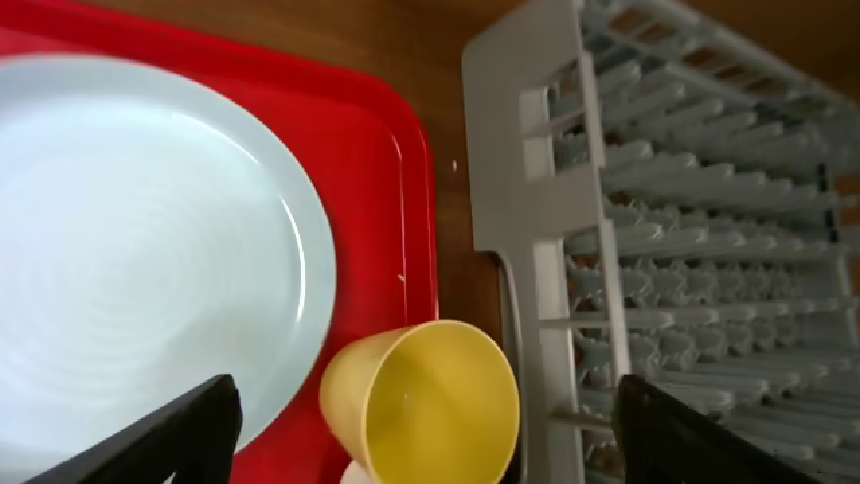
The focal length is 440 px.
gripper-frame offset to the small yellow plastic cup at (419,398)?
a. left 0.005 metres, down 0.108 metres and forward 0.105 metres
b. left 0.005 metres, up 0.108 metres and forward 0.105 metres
a
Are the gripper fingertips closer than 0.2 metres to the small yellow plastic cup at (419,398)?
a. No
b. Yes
b
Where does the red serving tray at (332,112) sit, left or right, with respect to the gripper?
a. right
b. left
b
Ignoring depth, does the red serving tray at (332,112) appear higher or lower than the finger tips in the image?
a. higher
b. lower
a
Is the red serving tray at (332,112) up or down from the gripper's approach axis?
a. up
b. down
a
